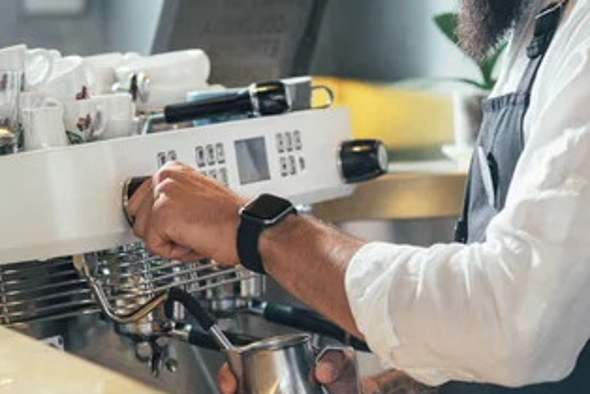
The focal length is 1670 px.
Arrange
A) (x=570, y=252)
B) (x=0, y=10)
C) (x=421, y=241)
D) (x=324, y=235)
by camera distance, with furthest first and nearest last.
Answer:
(x=0, y=10)
(x=421, y=241)
(x=324, y=235)
(x=570, y=252)

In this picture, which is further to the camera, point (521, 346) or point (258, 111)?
point (258, 111)

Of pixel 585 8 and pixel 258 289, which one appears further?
pixel 258 289

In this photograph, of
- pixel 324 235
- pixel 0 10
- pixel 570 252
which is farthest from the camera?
pixel 0 10

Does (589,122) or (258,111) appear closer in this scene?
(589,122)

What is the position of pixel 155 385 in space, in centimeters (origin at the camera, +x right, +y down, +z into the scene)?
(-16, 21, 190)

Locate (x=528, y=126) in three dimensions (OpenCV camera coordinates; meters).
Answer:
(0.23, -0.07, 1.66)

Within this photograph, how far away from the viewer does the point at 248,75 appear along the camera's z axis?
10.5ft

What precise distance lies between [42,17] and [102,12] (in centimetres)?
18

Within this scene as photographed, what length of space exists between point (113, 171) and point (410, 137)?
1.92m

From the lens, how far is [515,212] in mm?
1502

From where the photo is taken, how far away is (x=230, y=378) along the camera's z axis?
5.89 ft

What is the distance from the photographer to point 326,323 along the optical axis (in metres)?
1.97

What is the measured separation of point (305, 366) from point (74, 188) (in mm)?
309

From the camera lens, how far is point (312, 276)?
5.62ft

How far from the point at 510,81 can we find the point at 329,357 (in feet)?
1.21

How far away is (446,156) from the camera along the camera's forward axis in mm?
3463

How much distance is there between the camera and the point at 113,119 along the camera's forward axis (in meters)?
1.82

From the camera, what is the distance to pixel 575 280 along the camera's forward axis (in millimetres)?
1487

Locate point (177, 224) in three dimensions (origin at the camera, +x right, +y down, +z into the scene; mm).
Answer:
(-119, 28, 1698)

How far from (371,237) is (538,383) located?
1302 millimetres

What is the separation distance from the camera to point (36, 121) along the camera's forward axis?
171 cm

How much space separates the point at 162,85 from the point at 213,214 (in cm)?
35
